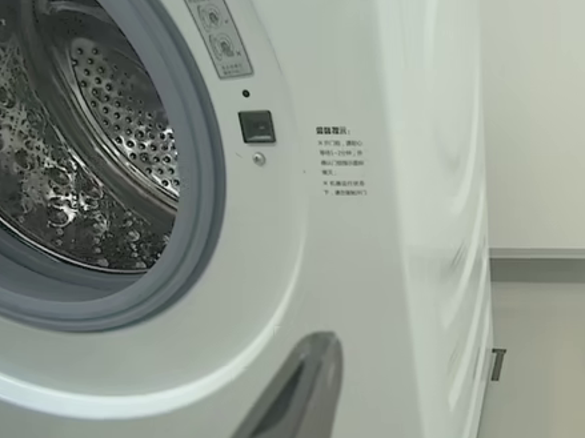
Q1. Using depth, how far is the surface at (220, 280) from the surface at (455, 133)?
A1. 24.6 centimeters

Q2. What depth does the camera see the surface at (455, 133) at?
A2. 58.5 centimeters

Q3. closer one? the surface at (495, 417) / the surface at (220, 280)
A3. The surface at (220, 280)

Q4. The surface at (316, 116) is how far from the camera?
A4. 40.6 centimeters

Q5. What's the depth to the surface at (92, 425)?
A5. 58.3 centimeters

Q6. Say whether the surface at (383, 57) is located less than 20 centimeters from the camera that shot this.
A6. No

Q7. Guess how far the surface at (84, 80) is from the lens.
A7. 85.1 centimeters

